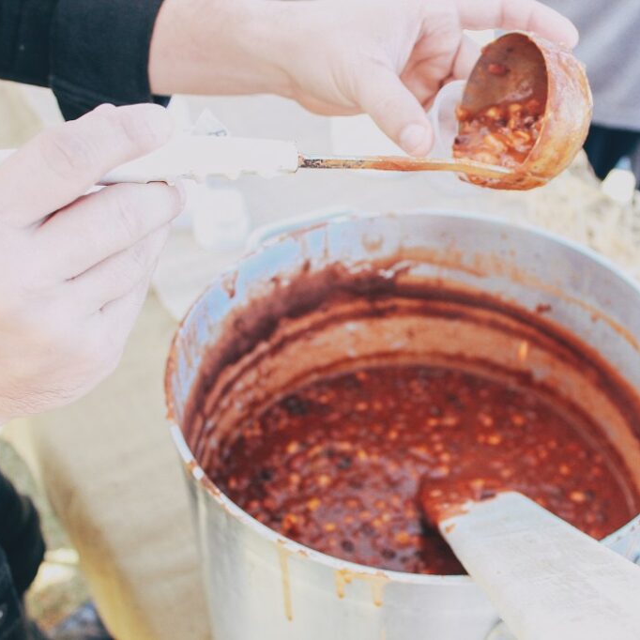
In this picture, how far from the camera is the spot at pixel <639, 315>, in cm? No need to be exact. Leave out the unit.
69

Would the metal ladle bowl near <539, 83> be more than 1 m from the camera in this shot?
no

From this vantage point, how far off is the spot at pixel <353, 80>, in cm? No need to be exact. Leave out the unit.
71

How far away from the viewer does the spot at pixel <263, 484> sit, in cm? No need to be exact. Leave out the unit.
75

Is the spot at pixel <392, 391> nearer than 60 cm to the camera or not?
no

